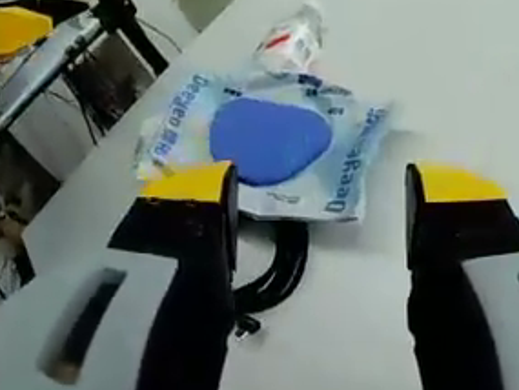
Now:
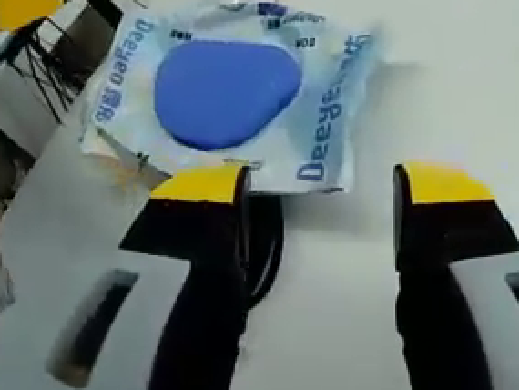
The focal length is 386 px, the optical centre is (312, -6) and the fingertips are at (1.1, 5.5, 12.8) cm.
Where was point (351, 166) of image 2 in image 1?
[365, 202]
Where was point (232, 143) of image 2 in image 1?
[274, 181]
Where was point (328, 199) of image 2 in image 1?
[346, 227]
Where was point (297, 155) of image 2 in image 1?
[326, 194]
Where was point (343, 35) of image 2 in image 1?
[366, 108]
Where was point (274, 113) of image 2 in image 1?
[308, 162]
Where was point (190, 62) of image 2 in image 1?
[240, 115]
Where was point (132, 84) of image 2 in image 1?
[188, 127]
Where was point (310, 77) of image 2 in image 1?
[338, 138]
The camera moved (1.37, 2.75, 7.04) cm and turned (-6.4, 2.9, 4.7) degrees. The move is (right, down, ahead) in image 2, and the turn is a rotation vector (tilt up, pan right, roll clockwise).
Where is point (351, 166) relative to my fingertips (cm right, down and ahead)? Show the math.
Same point in image 1: (365, 202)
Lens distortion: too large to triangulate
Depth ~ 14.9 cm
Right of the camera ~ 1.6 cm
Down from the camera ~ 7.2 cm
From the fingertips = (right, down, depth) - fingertips = (1.6, 7.2, 14.9) - (1.1, 5.5, 12.8) = (0.5, 1.7, 2.1) cm
If I closed now, would that point be between the fingertips? no
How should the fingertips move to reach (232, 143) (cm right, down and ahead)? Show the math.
Same point in image 1: (274, 181)
Lens distortion: too large to triangulate
Depth ~ 19.9 cm
Right of the camera ~ -4.5 cm
Down from the camera ~ 8.3 cm
From the fingertips = (right, down, depth) - fingertips = (-4.5, 8.3, 19.9) - (1.1, 5.5, 12.8) = (-5.6, 2.8, 7.1) cm
If I closed now, would that point be between the fingertips? no
